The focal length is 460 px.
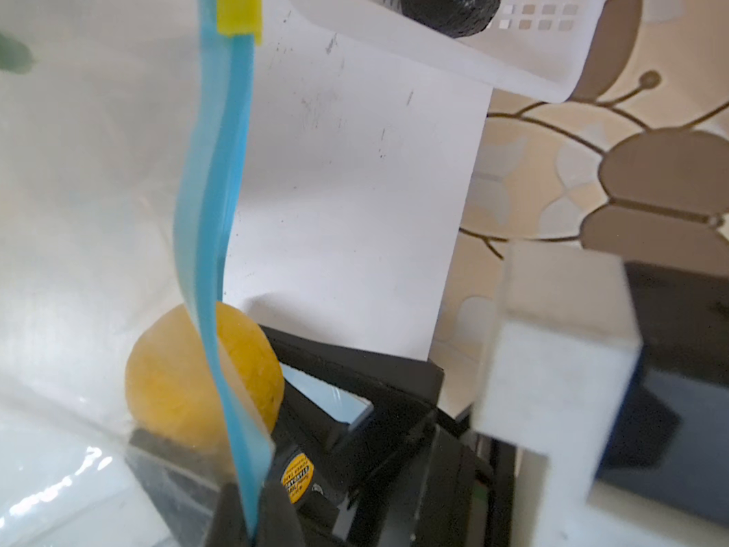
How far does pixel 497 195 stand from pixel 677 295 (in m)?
0.55

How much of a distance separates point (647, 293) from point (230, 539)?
8.2 centimetres

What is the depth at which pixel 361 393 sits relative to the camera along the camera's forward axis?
0.545ft

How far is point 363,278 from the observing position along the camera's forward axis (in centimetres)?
43.5

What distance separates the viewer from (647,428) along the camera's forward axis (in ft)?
0.28

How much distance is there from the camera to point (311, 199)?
34.0cm

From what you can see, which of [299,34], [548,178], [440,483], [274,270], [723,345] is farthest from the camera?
[548,178]

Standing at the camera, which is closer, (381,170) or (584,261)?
(584,261)

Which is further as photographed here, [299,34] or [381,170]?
[381,170]

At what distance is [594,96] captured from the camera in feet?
1.83

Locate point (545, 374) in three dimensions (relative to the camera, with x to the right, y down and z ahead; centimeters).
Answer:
(2.9, 1.6, 8.8)

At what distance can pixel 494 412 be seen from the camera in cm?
9.4

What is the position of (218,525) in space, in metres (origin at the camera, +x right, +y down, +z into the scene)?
(-0.026, 0.041, 0.078)

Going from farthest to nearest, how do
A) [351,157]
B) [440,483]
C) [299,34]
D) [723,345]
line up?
[351,157] → [299,34] → [440,483] → [723,345]

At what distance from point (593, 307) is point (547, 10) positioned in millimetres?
366

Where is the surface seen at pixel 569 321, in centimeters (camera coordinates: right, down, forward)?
(3.2, 0.7, 8.5)

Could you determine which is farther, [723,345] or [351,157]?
[351,157]

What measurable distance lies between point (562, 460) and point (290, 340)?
0.10m

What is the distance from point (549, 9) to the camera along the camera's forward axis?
384 mm

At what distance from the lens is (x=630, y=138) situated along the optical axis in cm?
54.7

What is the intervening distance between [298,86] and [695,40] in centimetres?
41.9

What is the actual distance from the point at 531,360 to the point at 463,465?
0.07 m

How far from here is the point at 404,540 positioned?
0.13 meters
